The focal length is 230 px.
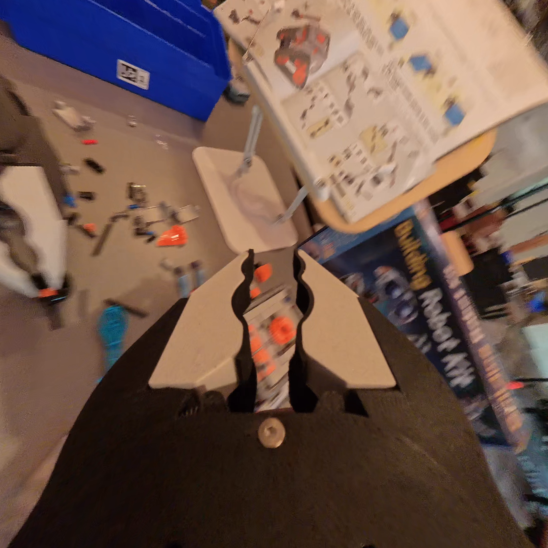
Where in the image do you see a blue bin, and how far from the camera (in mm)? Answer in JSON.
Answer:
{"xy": [118, 50], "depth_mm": 336}

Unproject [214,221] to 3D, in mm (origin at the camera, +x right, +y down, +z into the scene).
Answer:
(-102, -90, 392)

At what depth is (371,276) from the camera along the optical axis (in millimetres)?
339

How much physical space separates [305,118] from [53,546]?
0.363 meters

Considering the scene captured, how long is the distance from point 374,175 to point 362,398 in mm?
302

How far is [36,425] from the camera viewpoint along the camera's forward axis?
0.203m

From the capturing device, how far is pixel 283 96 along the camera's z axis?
299 millimetres

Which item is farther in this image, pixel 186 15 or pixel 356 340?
pixel 186 15

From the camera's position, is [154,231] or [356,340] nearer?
[356,340]

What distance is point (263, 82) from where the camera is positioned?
29.1 cm

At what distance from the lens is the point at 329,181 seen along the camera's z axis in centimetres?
29.5

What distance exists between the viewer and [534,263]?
312.2 centimetres

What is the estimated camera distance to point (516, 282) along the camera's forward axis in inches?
125.64

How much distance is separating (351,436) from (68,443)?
0.062 meters

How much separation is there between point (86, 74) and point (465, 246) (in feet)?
14.076

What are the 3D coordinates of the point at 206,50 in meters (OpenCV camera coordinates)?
(-0.140, -0.467, 0.479)

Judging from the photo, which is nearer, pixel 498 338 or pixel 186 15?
pixel 186 15

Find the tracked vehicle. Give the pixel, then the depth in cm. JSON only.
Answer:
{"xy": [273, 332], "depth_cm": 24.2}

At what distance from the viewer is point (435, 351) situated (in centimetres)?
26.8
